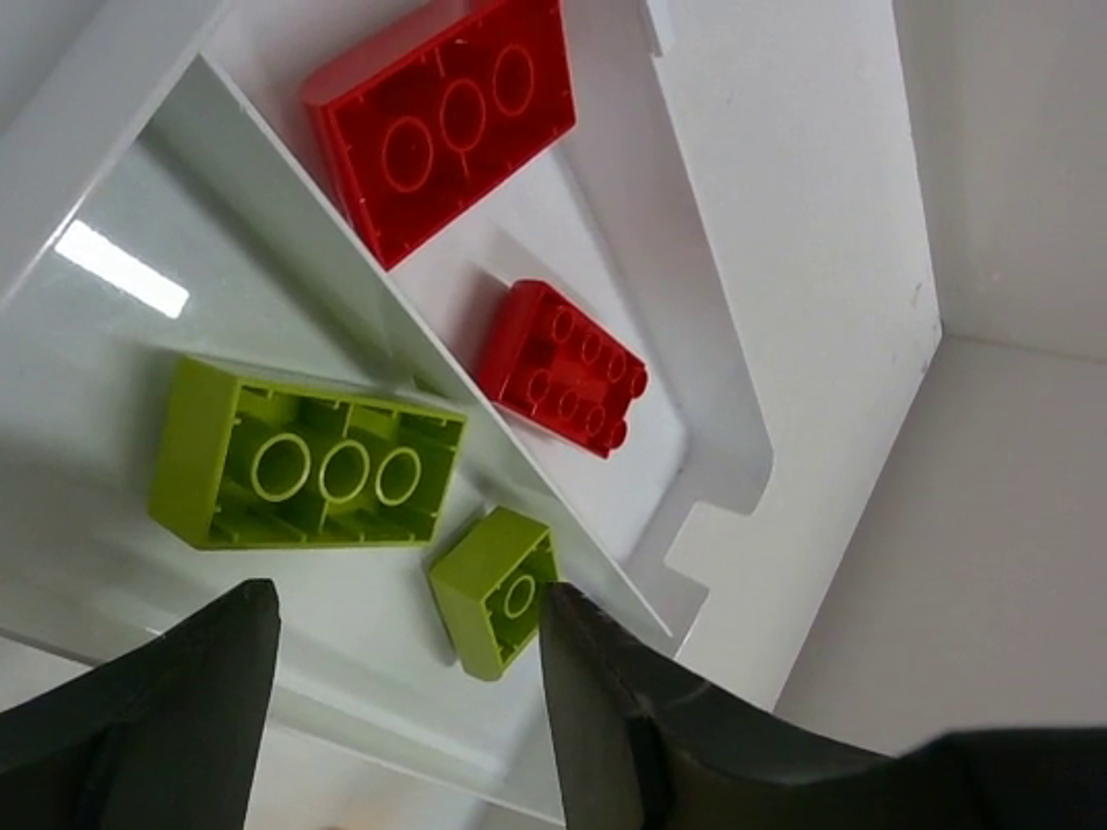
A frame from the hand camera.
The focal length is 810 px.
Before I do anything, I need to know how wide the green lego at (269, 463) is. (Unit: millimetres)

Roughly 31 mm.

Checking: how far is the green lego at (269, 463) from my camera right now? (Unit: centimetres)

Roughly 15.3 cm.

